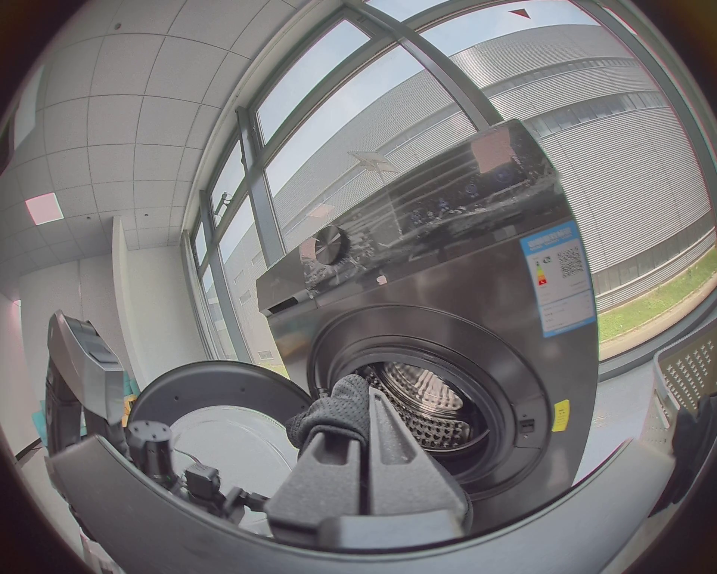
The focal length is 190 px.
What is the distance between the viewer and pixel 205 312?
283.2 centimetres

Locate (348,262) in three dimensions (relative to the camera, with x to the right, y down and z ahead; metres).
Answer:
(-0.016, -0.034, 0.272)

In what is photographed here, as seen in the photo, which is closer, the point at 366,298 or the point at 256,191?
the point at 366,298

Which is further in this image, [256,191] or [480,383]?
[256,191]

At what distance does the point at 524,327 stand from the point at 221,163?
313.6 centimetres

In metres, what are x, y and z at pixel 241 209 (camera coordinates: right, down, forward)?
(-1.278, -0.835, 1.828)

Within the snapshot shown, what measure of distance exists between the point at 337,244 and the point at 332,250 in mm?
12

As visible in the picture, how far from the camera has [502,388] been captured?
19.8 cm

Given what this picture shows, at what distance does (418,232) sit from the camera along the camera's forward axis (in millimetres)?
209

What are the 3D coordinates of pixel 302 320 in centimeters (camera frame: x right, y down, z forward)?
(-11.1, 6.5, 36.9)

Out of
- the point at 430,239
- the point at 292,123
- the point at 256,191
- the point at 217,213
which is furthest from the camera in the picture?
the point at 217,213

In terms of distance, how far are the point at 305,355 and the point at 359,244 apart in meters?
0.268

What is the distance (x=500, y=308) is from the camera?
0.597ft

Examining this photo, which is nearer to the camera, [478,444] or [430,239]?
[430,239]

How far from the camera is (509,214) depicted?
0.517 feet

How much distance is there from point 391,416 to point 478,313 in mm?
180

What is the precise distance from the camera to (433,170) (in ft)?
0.641

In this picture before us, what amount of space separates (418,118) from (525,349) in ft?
3.416

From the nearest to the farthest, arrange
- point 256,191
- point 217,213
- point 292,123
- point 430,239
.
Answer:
1. point 430,239
2. point 292,123
3. point 256,191
4. point 217,213

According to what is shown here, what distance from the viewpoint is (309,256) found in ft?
1.066

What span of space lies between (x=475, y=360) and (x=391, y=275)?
0.502 ft

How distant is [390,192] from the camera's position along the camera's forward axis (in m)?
0.231

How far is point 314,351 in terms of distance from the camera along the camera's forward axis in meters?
0.374
